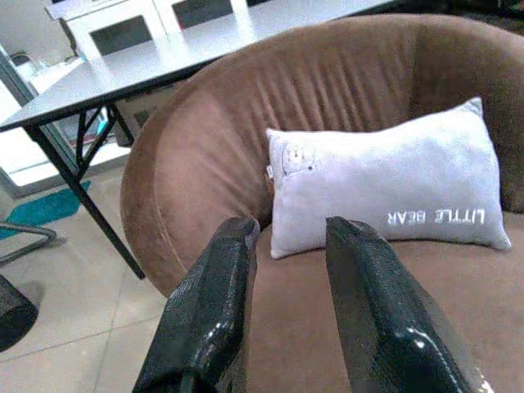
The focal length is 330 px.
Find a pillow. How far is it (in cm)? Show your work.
Position in the image: (419, 179)
Edge pixels: (274, 181), (498, 173)
Apparent span = sqrt((498 - 274)^2 + (181 - 173)^2) = 224 px
Real span: about 38.6 cm
Depth = focal length * real span / apparent span = 330 * 38.6 / 224 = 56.9 cm
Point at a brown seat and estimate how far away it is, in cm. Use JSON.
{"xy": [361, 74], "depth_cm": 71.8}
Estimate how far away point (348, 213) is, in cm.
59.8
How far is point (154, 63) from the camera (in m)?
0.951
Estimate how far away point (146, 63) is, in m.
0.973
